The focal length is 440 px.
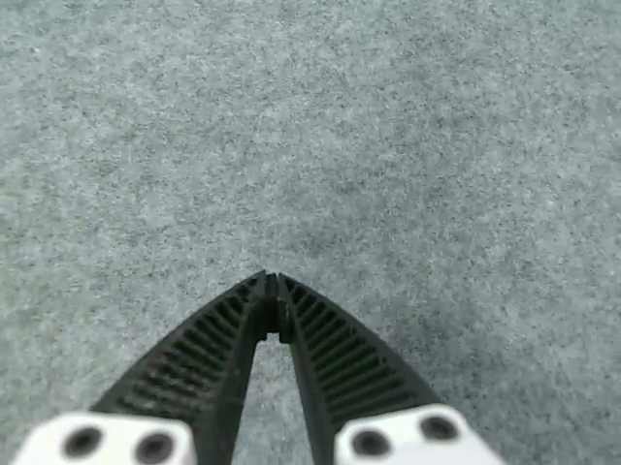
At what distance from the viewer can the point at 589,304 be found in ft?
0.593

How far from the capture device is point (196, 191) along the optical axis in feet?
0.640

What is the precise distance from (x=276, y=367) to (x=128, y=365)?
0.058 m

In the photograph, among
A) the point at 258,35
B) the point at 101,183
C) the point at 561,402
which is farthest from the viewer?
the point at 258,35

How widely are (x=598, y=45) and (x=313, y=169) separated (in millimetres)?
160

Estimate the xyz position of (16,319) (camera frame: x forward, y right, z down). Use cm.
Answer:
(17.8, -11.6, 3.7)

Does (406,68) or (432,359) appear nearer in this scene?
(432,359)

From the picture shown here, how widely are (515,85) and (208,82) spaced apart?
0.148 meters

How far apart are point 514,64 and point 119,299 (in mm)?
213

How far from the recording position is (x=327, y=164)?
20.0 cm

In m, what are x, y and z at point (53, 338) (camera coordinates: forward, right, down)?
(0.176, -0.100, 0.044)

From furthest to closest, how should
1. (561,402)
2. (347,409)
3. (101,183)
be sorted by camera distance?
1. (101,183)
2. (561,402)
3. (347,409)

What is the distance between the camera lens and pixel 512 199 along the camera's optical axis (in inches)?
7.70

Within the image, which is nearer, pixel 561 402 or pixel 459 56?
pixel 561 402

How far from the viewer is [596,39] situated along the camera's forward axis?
22.3cm

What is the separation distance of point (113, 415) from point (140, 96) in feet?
0.547

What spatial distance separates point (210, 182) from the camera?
196 mm

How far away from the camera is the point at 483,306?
181 millimetres

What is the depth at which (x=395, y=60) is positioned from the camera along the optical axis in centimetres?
21.7

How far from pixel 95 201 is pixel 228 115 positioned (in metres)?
0.070

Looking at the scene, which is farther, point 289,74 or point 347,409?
point 289,74

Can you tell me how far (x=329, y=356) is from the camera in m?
0.097

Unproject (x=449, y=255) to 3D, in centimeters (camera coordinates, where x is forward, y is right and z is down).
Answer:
(18.7, 6.1, 1.2)
